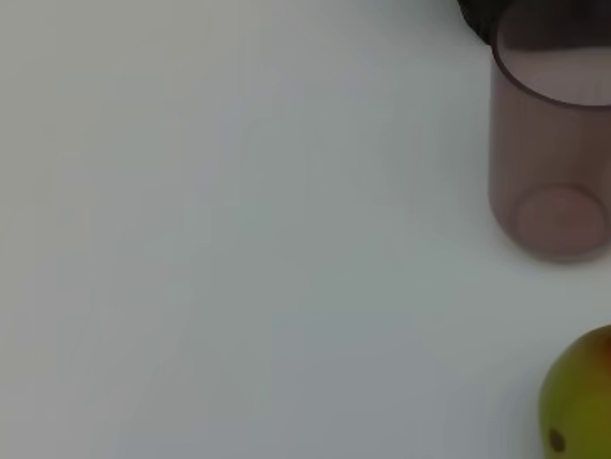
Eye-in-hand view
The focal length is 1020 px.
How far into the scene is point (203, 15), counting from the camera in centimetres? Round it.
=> approx. 46 cm
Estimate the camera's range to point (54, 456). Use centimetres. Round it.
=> approx. 34 cm
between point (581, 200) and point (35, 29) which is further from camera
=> point (35, 29)
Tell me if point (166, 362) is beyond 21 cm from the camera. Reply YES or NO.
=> YES
